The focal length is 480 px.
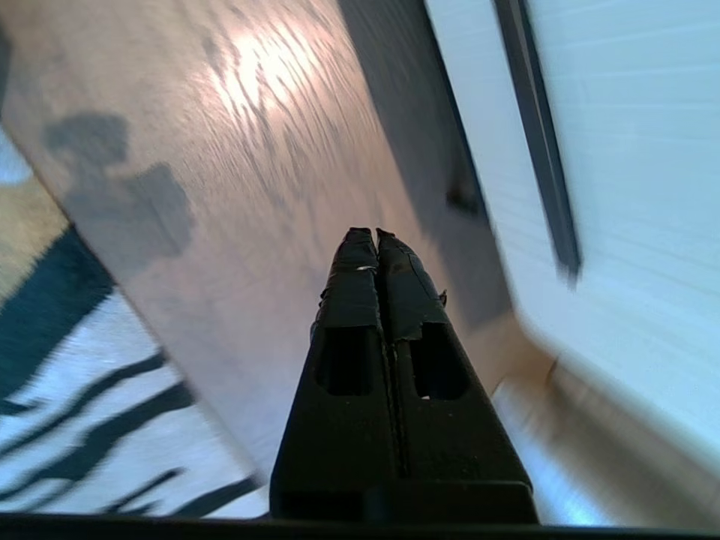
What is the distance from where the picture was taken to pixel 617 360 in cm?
46.5

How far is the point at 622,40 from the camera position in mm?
298

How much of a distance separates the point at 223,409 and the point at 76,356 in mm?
209

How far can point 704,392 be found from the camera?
1.253 feet

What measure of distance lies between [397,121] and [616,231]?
13.05 inches

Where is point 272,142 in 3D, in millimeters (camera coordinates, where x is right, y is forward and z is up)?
(-109, 588, 158)

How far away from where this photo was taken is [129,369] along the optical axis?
61.4 centimetres

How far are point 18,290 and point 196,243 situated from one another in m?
0.215

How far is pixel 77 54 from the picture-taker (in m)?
0.496

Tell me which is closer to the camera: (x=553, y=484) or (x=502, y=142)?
(x=502, y=142)

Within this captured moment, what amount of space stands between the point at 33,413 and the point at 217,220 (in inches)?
13.79

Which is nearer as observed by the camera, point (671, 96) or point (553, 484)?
point (671, 96)

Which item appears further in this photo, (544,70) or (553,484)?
(553,484)

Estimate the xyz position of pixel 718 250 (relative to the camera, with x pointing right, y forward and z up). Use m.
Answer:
(0.221, 0.310, 0.012)

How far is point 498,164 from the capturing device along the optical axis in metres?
0.501

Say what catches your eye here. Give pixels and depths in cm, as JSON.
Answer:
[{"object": "handle", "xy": [538, 149], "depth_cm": 40.5}, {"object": "striped rug", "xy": [34, 406], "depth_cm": 59.2}]

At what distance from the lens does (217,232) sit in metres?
0.602

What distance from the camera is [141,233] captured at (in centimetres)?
57.2
